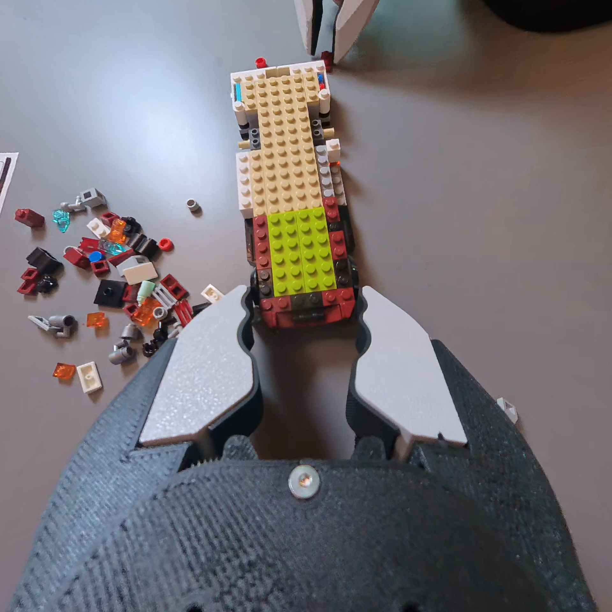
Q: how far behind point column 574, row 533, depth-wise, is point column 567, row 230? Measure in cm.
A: Roughly 3.7 centimetres farther from the camera.
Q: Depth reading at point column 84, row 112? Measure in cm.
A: 19.8 centimetres.
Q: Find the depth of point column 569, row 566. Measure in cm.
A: That's 4.3 centimetres.
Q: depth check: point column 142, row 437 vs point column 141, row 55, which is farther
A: Point column 141, row 55, I'd say.
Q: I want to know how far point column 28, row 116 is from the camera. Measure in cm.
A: The camera is 19.9 centimetres from point column 28, row 116.
